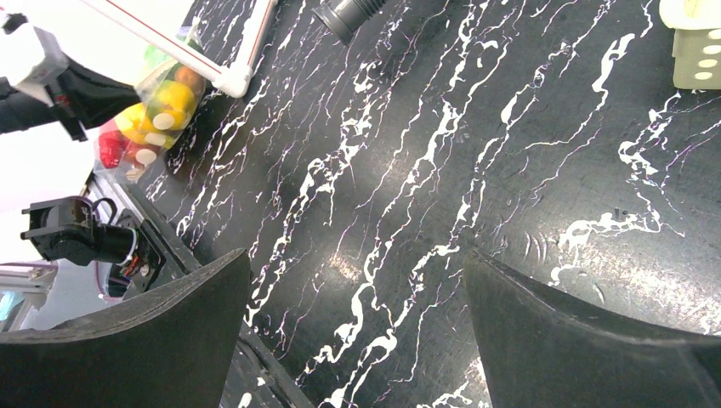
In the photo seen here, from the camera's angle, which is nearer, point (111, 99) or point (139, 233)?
point (111, 99)

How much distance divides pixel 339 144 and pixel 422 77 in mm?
120

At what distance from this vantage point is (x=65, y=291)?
76.3 centimetres

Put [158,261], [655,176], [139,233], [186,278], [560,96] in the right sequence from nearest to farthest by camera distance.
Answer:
[186,278] → [655,176] → [560,96] → [158,261] → [139,233]

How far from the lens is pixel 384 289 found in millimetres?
355

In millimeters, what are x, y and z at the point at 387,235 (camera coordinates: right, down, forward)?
(26, 27, 369)

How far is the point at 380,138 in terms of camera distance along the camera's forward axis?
0.406 meters

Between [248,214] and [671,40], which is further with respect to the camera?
[248,214]

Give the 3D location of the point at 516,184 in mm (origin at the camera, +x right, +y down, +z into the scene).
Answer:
(132, -20, 313)

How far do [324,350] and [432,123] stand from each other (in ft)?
0.839

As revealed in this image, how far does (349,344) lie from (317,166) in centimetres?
20.9

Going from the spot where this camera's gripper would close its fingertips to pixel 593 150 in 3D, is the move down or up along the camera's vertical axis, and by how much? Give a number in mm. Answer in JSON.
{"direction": "up", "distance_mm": 64}

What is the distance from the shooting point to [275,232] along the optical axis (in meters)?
0.460

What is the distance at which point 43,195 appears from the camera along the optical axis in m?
0.769

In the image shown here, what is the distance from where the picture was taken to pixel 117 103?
47.2 cm

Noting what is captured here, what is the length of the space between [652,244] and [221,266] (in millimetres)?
279

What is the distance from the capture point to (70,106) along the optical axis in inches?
16.25

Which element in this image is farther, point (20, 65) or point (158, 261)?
point (158, 261)

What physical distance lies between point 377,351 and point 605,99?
0.289 meters

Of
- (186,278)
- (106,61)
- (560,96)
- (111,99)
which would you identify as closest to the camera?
(186,278)

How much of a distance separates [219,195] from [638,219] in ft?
1.629

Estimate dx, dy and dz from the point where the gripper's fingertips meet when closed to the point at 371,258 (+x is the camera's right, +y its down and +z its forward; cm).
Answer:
(1.2, 3.2, 22.3)

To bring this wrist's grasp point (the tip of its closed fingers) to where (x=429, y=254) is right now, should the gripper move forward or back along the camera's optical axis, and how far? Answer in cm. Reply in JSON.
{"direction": "forward", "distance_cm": 19.0}

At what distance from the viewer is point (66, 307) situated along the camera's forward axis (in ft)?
2.410

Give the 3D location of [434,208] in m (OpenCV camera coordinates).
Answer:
(0.069, 0.001, 0.349)

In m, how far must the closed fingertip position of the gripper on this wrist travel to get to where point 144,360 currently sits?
0.086

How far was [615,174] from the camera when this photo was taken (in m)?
0.274
